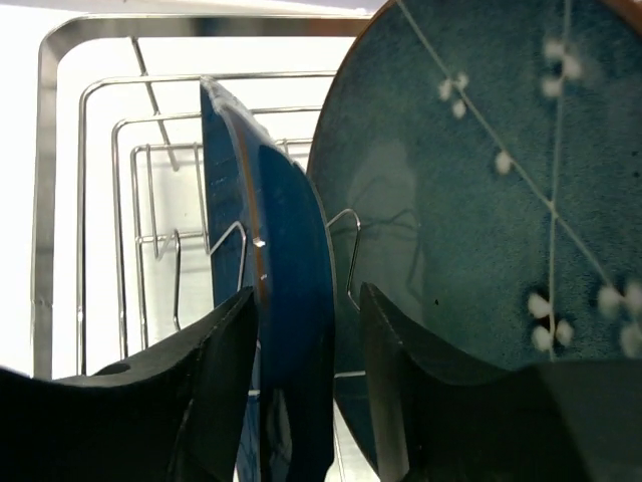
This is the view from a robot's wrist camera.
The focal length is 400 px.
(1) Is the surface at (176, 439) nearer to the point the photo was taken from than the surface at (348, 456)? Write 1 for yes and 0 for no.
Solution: 1
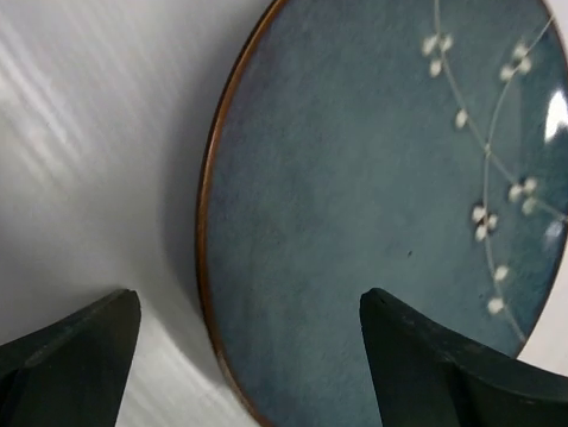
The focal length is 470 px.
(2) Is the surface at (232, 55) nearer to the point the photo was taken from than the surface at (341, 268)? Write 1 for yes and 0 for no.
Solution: 1
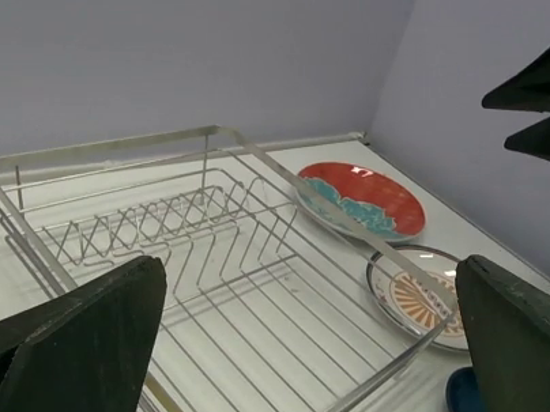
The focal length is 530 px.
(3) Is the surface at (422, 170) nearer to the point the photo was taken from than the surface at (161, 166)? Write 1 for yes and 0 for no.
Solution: 0
